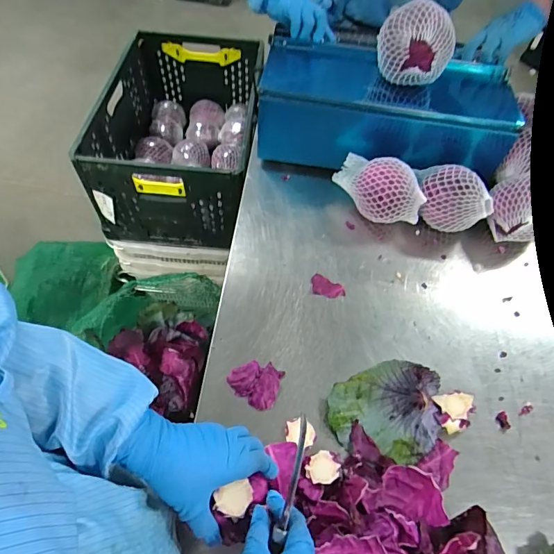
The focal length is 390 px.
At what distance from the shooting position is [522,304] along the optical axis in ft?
2.334

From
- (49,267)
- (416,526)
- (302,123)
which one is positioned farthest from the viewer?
(49,267)

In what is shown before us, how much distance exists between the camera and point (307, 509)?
50.1cm

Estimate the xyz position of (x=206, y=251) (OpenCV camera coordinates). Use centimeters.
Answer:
(-20.3, -7.3, 113.3)

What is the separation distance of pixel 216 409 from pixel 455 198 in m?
0.552

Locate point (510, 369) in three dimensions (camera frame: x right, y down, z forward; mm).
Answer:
(382, 151, 642)

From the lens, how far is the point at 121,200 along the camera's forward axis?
3.228 ft

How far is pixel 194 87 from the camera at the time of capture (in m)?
1.309

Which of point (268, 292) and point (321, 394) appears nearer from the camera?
point (321, 394)

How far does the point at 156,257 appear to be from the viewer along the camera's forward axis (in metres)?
1.176

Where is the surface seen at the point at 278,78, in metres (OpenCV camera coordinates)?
(0.002, -0.451, 0.894)

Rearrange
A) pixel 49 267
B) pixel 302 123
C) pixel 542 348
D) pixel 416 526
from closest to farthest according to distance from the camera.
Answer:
pixel 416 526 < pixel 542 348 < pixel 302 123 < pixel 49 267

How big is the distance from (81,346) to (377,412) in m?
0.411

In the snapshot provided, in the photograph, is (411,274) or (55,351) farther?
(411,274)

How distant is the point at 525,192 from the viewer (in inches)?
28.66

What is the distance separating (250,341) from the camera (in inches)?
25.02

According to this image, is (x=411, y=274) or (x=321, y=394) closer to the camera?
(x=321, y=394)

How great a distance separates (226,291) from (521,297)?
0.537 m

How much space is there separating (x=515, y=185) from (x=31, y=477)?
84.7cm

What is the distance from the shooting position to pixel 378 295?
0.702 metres

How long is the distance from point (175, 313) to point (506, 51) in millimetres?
893

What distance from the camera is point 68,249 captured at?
4.276ft

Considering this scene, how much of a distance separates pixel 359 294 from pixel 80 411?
0.481 meters
